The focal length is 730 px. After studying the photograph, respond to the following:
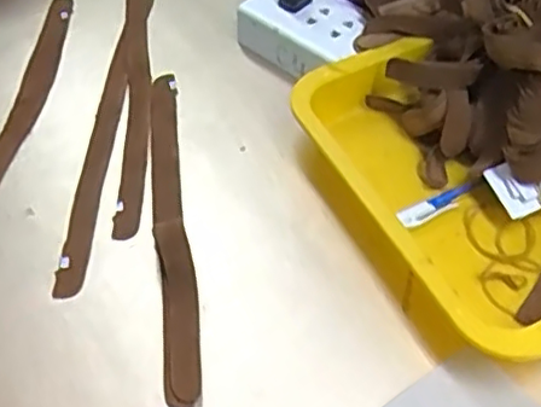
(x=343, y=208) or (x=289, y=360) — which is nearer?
(x=289, y=360)

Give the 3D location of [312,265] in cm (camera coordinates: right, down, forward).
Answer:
(2.7, 4.1, 47.9)

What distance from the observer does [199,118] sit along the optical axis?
1.830ft

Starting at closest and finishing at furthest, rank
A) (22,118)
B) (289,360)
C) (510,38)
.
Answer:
(289,360) < (510,38) < (22,118)

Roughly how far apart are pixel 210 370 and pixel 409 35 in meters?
0.293

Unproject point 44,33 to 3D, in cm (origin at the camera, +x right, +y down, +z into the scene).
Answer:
(-19.6, -14.7, 62.2)

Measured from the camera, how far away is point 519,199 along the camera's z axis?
18.81 inches

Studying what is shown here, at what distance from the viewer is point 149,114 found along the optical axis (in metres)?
0.559

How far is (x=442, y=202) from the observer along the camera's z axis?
19.72 inches

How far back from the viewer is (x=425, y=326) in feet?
1.467

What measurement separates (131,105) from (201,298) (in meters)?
0.187

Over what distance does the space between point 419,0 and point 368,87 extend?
87 mm

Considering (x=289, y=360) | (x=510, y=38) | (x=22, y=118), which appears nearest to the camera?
(x=289, y=360)

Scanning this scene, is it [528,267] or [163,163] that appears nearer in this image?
[528,267]

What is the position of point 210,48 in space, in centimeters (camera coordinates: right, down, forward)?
(-5.1, -13.2, 61.9)

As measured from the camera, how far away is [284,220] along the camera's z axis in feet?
1.636

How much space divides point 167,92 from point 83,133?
0.075 meters

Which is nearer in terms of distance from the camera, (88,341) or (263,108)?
(88,341)

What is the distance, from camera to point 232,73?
23.61 inches

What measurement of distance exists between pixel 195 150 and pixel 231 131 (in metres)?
0.031

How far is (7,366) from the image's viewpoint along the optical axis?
1.376ft

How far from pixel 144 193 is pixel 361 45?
20.3 cm

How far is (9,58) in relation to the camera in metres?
0.600
